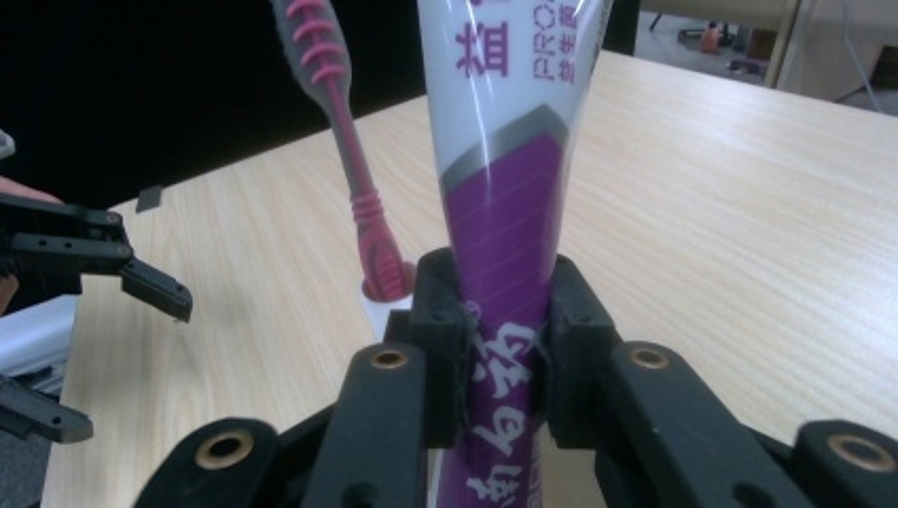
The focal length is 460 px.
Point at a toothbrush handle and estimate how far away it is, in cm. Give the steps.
Position in the image: (378, 250)
Opposite edges: (364, 196), (389, 298)
Apparent size = sqrt((389 - 364)**2 + (298 - 196)**2) = 105 px
Real size ~ 2.8 cm
Distance from the camera = focal length * real size / apparent size = 460 * 2.8 / 105 = 12.3 cm
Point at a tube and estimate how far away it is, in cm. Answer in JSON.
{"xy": [509, 47], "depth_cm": 7.2}
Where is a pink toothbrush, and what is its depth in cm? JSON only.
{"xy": [310, 32], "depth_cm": 9.9}
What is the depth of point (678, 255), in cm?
26.9
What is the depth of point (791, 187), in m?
0.303
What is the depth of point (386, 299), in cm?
12.2
